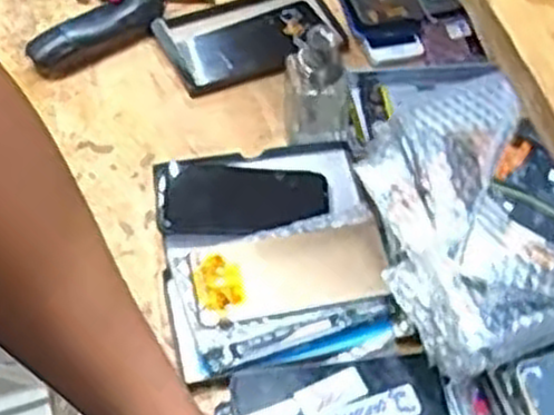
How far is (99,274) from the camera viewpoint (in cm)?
44.5

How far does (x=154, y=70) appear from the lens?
861mm

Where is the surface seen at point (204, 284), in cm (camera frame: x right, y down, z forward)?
(-5.7, 6.0, 70.5)

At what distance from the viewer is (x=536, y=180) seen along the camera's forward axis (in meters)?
0.59

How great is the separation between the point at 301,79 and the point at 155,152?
14.9 centimetres

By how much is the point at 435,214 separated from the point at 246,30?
36.0cm

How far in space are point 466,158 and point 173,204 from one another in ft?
0.85

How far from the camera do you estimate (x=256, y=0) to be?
913 mm

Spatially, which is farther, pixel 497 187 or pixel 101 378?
pixel 497 187

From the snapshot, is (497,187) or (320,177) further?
(320,177)

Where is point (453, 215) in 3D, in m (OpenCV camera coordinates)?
(0.123, 0.005, 0.616)

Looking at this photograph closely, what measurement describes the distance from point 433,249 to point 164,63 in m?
0.37

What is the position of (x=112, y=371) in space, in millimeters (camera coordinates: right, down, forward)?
(-82, 82, 450)

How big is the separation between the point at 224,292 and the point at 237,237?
5.9 cm

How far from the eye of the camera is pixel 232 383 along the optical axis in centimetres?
66.4

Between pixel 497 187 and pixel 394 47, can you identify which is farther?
pixel 394 47

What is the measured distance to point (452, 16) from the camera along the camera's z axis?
88.2cm

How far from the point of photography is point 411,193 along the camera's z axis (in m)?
0.65

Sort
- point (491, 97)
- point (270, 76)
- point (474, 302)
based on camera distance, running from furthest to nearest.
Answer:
point (270, 76)
point (491, 97)
point (474, 302)

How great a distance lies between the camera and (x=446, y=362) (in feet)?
2.09

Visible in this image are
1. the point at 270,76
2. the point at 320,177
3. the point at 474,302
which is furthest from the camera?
the point at 270,76

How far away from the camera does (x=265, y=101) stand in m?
0.86

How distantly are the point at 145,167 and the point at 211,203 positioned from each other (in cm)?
7.6
